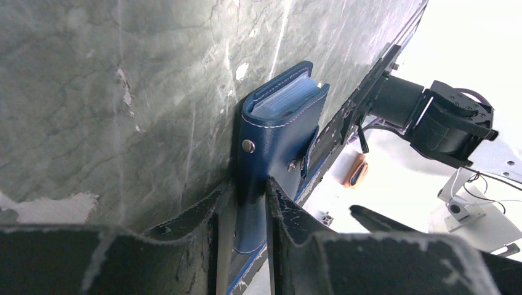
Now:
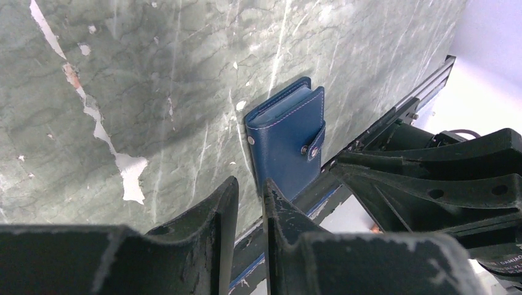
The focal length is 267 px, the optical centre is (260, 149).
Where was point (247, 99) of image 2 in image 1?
[251, 60]
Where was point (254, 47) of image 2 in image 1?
out of view
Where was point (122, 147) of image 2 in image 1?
[30, 188]
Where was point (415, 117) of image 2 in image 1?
[396, 66]
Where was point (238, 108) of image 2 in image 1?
[238, 76]
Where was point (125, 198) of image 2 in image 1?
hidden
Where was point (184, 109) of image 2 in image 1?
[154, 89]
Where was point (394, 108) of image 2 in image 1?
[381, 58]
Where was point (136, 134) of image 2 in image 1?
[59, 155]
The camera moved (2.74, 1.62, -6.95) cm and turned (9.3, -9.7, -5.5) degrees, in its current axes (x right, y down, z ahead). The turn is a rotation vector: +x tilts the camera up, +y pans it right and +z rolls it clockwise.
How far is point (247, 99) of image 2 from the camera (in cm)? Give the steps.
Same point in image 1: (251, 60)
Lens distortion: small
With the camera's turn undone = (251, 60) rotated by (-9.3, 9.7, 5.5) degrees = (302, 107)
Shift in x = 302 − 247 = 55 px
Pixels from centre = 302 − 260 = 42 px
Depth = (focal length × move right − pixels from centre × move ahead) / shift = (267 × 2.74 − 42 × (-6.95)) / 55 = (731.58 − (-291.9)) / 55 = 1023.48 / 55 = 18.6 cm
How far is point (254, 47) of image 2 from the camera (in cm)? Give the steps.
Same point in image 1: out of view, so can't triangulate
Depth ≈ 17.1 cm
